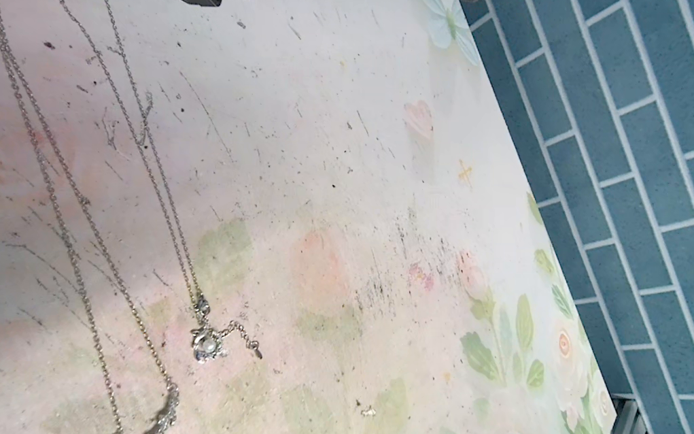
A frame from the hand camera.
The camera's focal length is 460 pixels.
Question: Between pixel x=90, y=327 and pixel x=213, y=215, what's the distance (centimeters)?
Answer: 7.2 centimeters.

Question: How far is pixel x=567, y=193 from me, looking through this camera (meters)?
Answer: 0.519 meters.

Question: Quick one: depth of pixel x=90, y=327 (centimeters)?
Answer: 18.9 centimeters.

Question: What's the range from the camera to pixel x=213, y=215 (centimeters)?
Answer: 23.6 centimeters.

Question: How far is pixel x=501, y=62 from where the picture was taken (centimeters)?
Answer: 52.5 centimeters.

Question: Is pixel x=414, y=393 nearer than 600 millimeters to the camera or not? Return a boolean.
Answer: True

